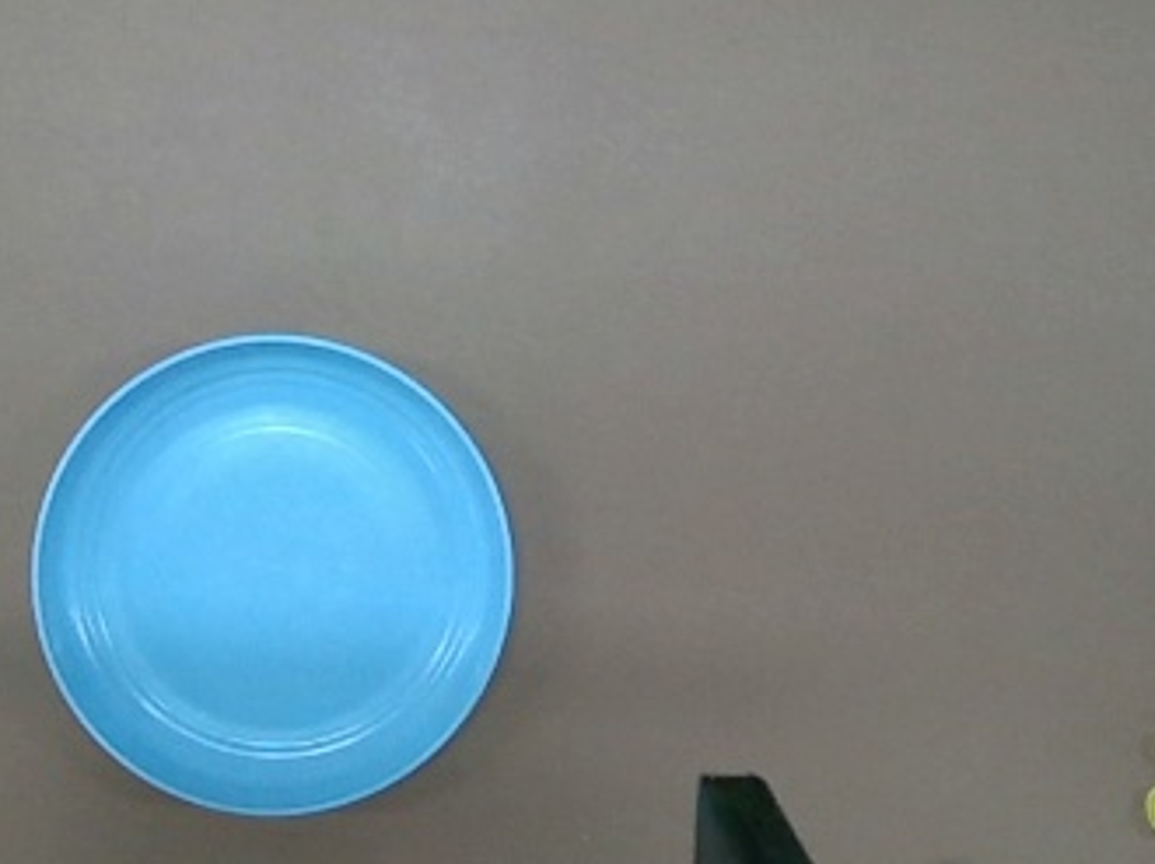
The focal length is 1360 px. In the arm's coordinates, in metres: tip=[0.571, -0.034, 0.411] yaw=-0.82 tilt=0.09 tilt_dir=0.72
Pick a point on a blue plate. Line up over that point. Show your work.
Blue plate: pixel (267, 575)
Going straight down, the gripper lands at: (361, 445)
Offset right in the picture: about -0.041 m
Offset up in the picture: about -0.054 m
Picture right, in the arm's axes = (cos(yaw), sin(yaw)) = (cos(-0.82), sin(-0.82)) = (0.682, -0.731)
Picture up, in the arm's axes = (-sin(yaw), cos(yaw)) = (0.731, 0.682)
Move = offset right * picture right + offset up * picture up = -0.041 * (0.682, -0.731) + (-0.054) * (0.731, 0.682) = (-0.067, -0.007) m
New position = tip + move = (0.571, -0.034) + (-0.067, -0.007) = (0.504, -0.041) m
Length of the move = sqrt((-0.067)^2 + (-0.007)^2) = 0.067 m
Lined up already (within 0.02 m)? 0.067 >= 0.02, so no
